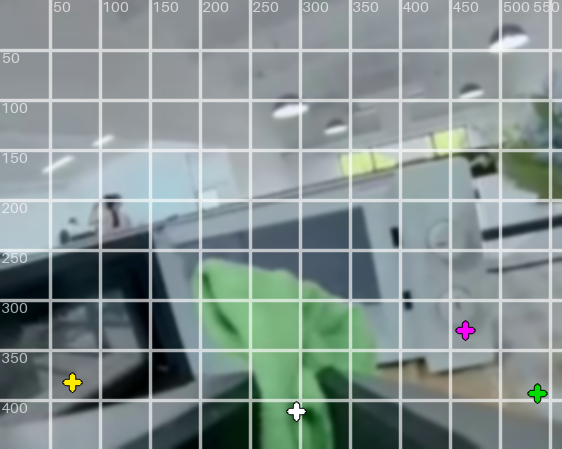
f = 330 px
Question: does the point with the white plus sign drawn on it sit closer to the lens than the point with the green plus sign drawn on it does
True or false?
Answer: True

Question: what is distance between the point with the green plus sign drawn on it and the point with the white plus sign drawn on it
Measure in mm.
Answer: Around 320 mm

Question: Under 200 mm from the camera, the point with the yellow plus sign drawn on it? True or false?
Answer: False

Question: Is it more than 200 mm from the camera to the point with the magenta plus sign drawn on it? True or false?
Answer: True

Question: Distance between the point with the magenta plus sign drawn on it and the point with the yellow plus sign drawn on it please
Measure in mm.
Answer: Around 445 mm

